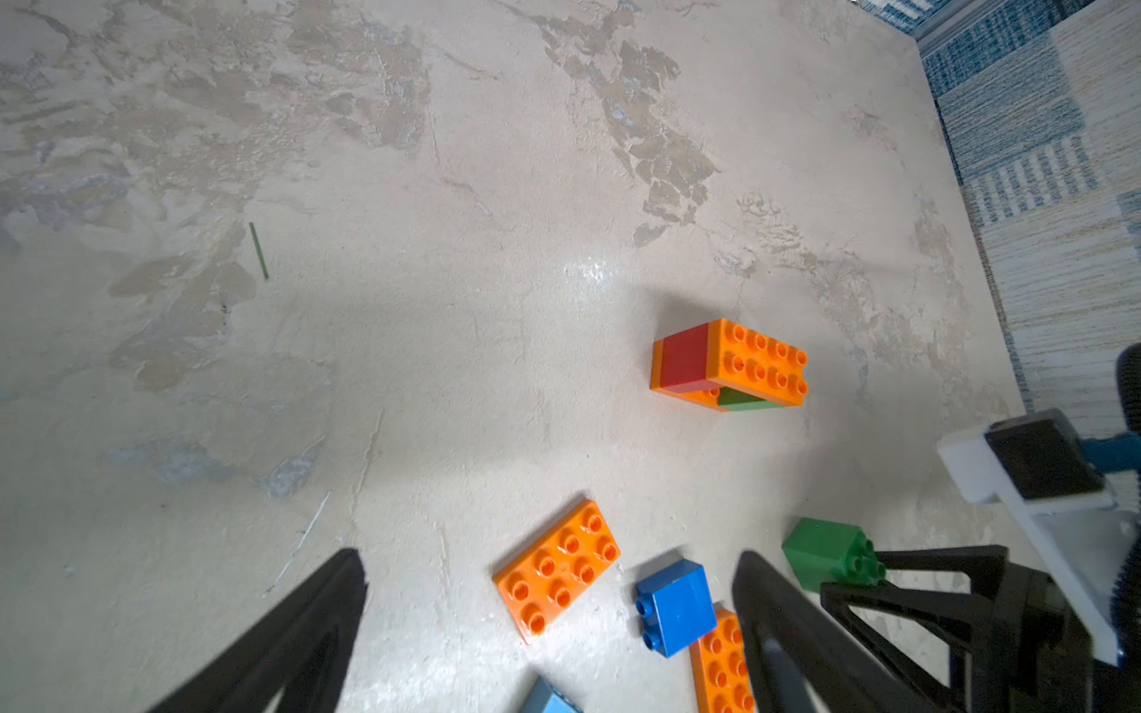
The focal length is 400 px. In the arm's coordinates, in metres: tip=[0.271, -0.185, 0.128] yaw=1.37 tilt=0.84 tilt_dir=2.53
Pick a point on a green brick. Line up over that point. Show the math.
Green brick: pixel (823, 552)
Where the gripper would land: (458, 521)
Error right in the image ≈ 0.225 m
Error up in the image ≈ -0.026 m
Image right, in the arm's axes = (cos(yaw), sin(yaw)) = (cos(1.37), sin(1.37)) = (0.199, 0.980)
Image up, in the arm's axes = (-sin(yaw), cos(yaw)) = (-0.980, 0.199)
Move = error right × image right + error up × image up = 0.225 × (0.199, 0.980) + (-0.026) × (-0.980, 0.199) = (0.070, 0.215) m
Target = tip + move = (0.271, -0.185) + (0.070, 0.215) = (0.341, 0.030) m
Distance to move = √(0.070² + 0.215²) = 0.226 m
Lined up before the move (within 0.02 m)? 0.226 ≥ 0.02, so no
